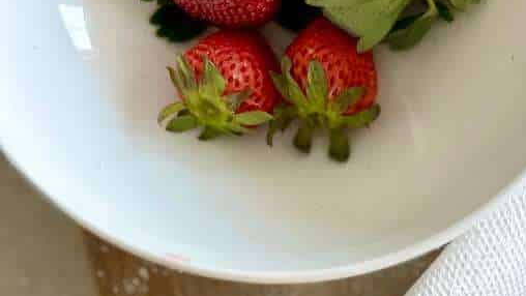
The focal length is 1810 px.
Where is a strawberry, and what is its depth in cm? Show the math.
Pixel: (324, 87)
Edge pixels: (327, 21), (329, 154)
Size in the image = √((329 - 327)² + (154 - 21)²) = 133 px
Physical size ≈ 3.9 cm
Depth = focal length × physical size / size in the image = 1810 × 3.9 / 133 = 53.1 cm
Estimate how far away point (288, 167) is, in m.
0.544
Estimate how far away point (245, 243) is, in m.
0.534
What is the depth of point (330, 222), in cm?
53.9
